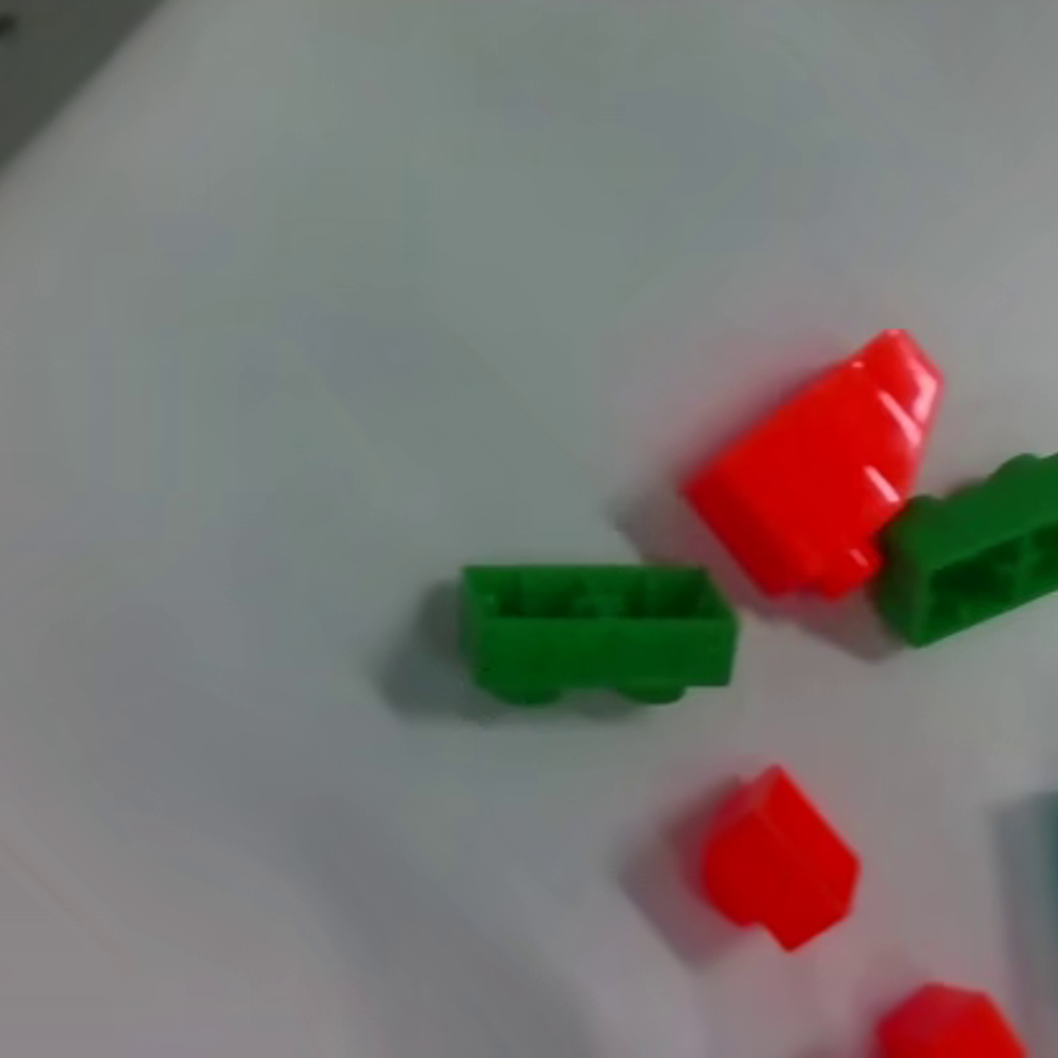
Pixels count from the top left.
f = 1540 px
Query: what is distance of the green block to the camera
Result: Somewhere near 18.0 centimetres.
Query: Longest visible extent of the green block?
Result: About 3.3 centimetres, I think.
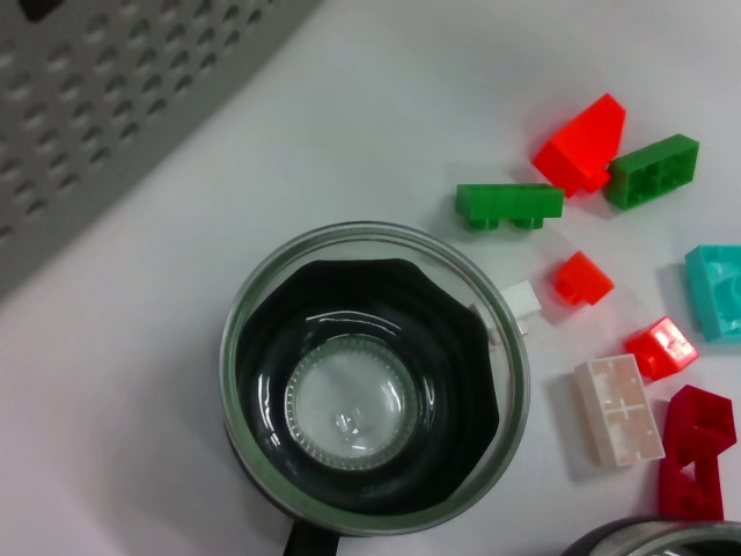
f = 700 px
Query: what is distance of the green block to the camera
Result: Somewhere near 22.4 centimetres.
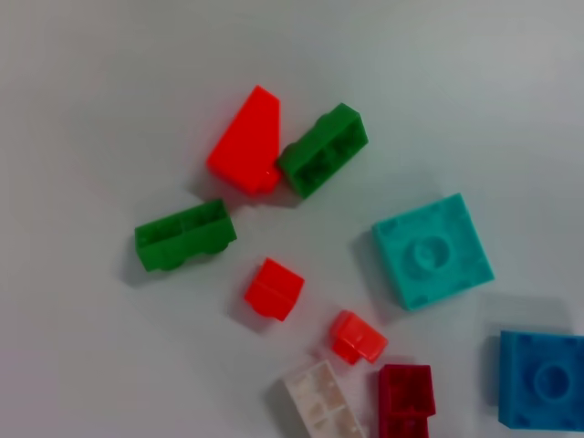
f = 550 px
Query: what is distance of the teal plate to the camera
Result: Somewhere near 19.0 centimetres.
